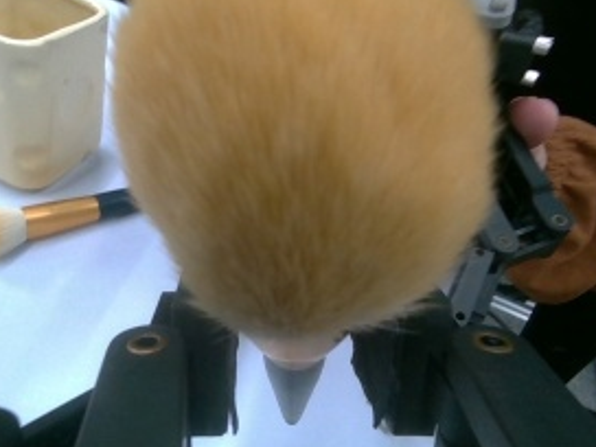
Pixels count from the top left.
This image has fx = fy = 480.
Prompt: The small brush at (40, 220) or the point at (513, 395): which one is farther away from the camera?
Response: The small brush at (40, 220)

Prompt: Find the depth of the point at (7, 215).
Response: 252 mm

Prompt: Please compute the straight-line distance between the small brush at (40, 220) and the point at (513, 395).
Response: 272 mm

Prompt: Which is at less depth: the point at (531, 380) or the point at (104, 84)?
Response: The point at (531, 380)

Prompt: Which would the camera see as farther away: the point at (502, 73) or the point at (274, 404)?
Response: The point at (274, 404)

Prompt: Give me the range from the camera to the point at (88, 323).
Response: 251 mm

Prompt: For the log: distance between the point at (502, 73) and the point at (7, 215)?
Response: 259 mm

